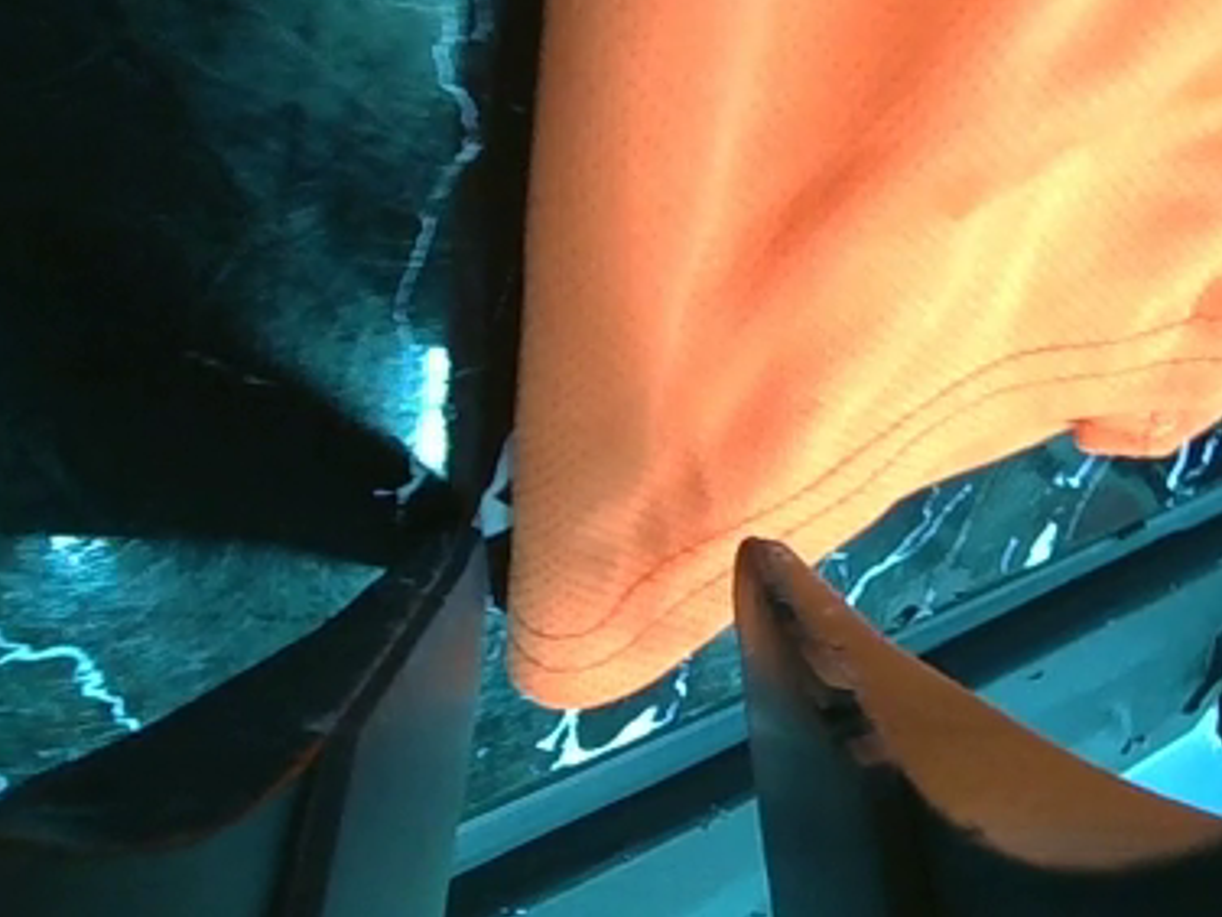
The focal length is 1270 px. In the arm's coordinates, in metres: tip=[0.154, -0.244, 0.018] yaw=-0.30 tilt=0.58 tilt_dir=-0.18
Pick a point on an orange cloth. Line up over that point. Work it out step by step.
Orange cloth: pixel (1070, 1)
Going straight down, the gripper lands at: (599, 560)
Error right in the picture ≈ 0.053 m
Error up in the picture ≈ 0.057 m
Picture right, in the arm's axes = (cos(yaw), sin(yaw)) = (cos(-0.30), sin(-0.30)) = (0.955, -0.296)
Picture up, in the arm's axes = (-sin(yaw), cos(yaw)) = (0.296, 0.955)
Move = error right × picture right + error up × picture up = 0.053 × (0.955, -0.296) + 0.057 × (0.296, 0.955) = (0.067, 0.039) m
Target = tip + move = (0.154, -0.244) + (0.067, 0.039) = (0.221, -0.205) m
Length of the move = √(0.067² + 0.039²) = 0.078 m
Already lined up (within 0.02 m)? 0.078 ≥ 0.02, so no
